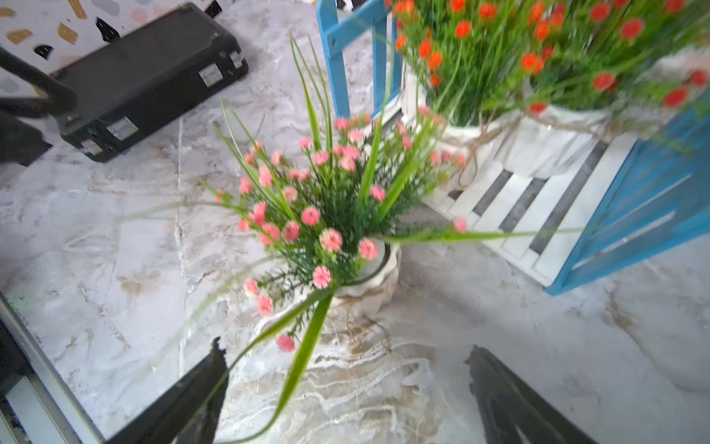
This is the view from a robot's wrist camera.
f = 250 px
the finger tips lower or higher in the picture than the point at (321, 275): lower
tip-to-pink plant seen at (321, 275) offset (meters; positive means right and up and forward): (-0.015, +0.006, +0.041)
